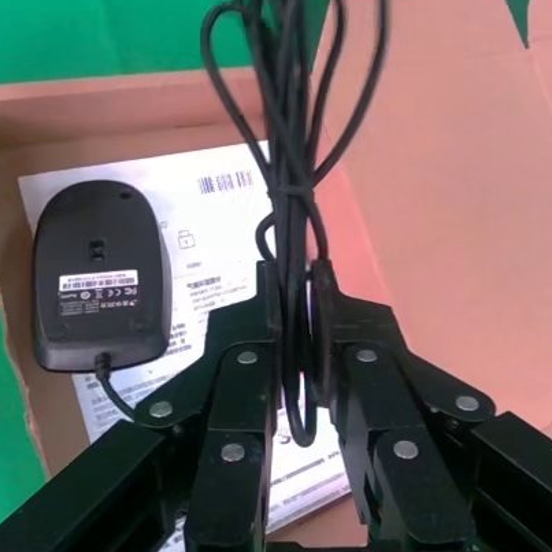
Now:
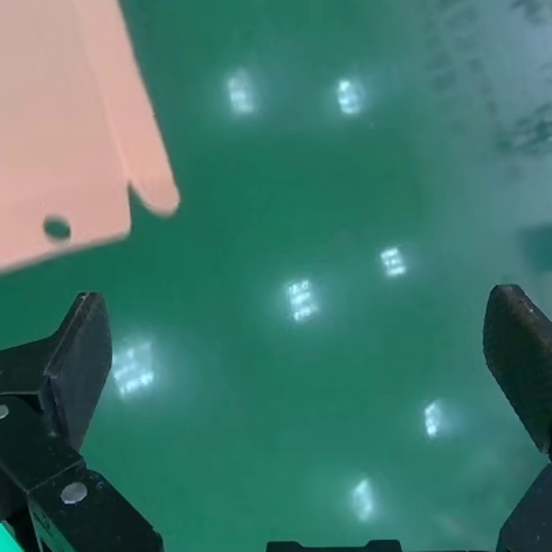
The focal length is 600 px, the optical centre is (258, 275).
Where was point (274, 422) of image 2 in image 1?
out of view
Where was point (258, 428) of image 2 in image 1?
out of view
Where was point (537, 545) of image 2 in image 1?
on the gripper
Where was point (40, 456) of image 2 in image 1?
on the gripper
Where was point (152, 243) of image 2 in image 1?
out of view
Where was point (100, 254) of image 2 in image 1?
out of view
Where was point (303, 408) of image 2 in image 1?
out of view
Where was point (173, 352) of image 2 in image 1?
out of view
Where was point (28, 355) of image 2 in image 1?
on the gripper
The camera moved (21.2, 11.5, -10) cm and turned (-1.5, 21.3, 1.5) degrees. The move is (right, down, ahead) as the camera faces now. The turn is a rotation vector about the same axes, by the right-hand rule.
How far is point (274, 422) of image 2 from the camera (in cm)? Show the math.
Match in image 1: out of view, so can't triangulate
Depth by eye: about 73.9 cm
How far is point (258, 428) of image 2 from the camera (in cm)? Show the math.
Match in image 1: out of view, so can't triangulate
Depth by eye: about 71.4 cm
